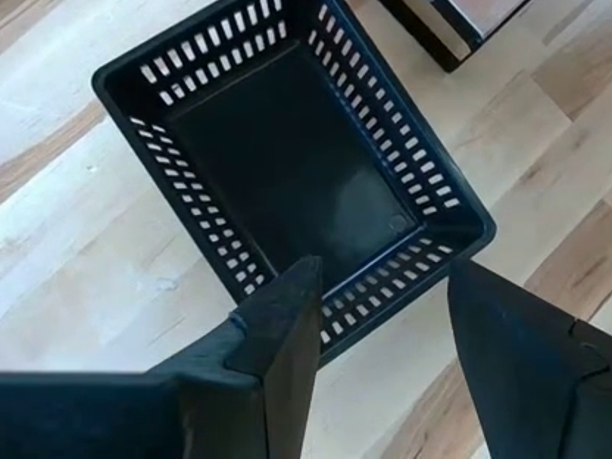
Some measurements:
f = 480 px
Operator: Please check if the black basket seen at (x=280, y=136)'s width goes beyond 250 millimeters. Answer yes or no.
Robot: no
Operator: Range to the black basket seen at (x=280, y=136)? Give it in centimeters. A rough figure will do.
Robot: That's 26 centimeters.
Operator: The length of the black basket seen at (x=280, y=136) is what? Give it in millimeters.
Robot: 155 millimeters, roughly.
